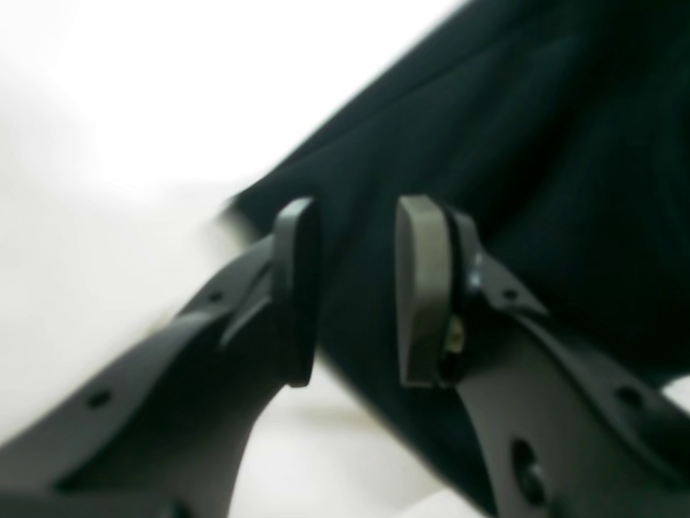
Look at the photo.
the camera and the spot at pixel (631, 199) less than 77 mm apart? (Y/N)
N
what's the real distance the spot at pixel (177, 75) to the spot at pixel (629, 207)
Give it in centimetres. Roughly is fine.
19 cm
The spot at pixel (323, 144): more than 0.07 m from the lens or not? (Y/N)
Y
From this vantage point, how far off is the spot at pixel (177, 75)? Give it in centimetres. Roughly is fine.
17 cm
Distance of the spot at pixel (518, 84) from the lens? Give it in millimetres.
168 mm
